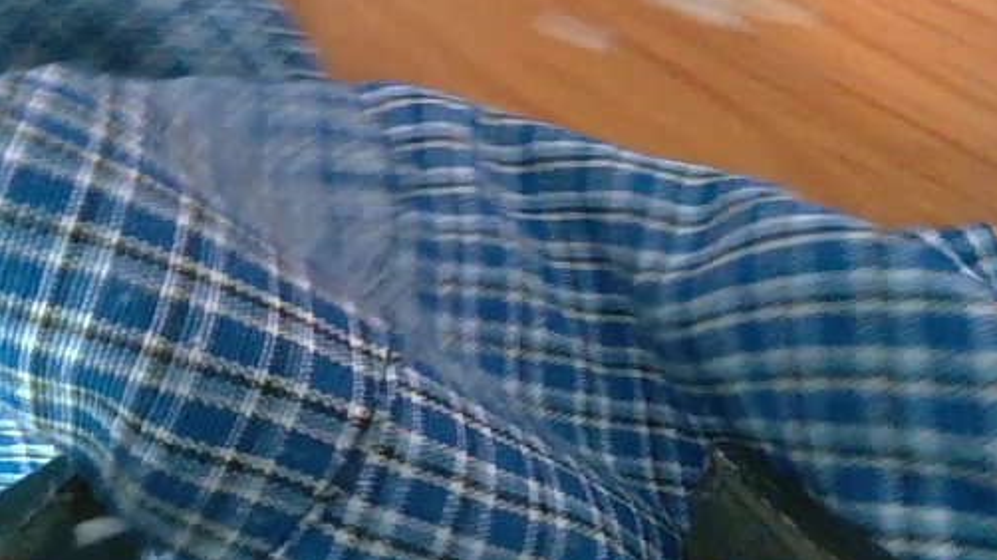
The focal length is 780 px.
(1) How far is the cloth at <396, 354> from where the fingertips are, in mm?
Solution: 21
